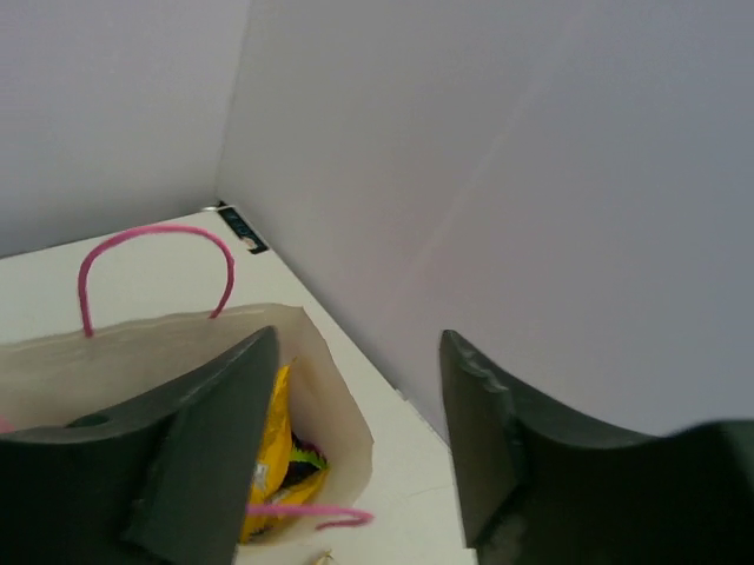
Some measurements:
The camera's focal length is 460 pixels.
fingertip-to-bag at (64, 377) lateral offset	left by 19.0 cm
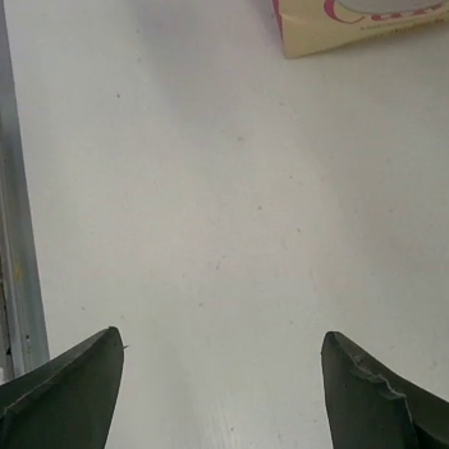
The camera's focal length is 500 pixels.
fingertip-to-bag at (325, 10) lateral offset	right by 6.6 cm
